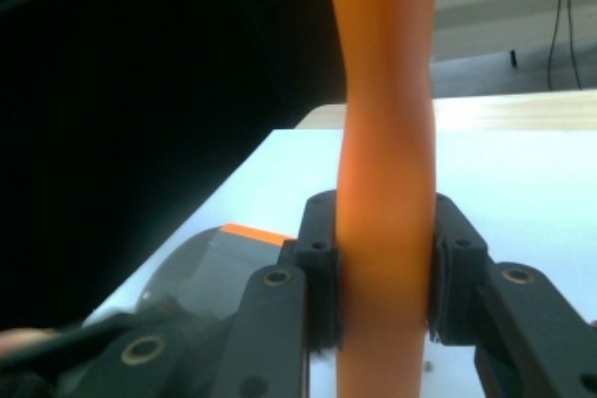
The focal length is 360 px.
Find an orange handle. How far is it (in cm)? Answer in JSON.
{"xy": [385, 201], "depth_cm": 7.7}
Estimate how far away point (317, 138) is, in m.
0.490
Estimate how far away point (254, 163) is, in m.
0.510
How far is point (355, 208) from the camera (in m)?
0.079
